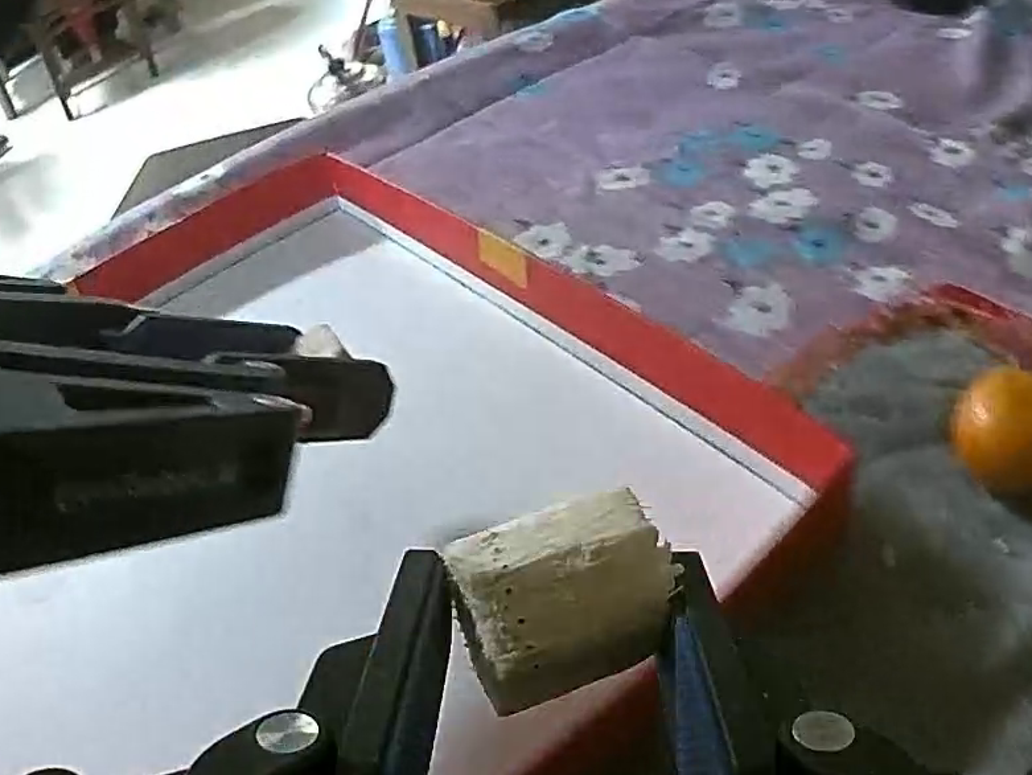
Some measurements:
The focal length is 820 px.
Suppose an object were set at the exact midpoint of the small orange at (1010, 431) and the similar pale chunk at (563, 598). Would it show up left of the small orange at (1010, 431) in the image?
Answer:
yes
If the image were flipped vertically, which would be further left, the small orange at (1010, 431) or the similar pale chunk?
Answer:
the similar pale chunk
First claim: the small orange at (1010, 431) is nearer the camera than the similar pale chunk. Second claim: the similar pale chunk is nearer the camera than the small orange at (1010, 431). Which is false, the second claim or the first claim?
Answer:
the first claim
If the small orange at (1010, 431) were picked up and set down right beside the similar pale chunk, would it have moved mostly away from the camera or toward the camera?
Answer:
toward the camera
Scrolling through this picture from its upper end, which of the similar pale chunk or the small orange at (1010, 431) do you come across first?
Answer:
the small orange
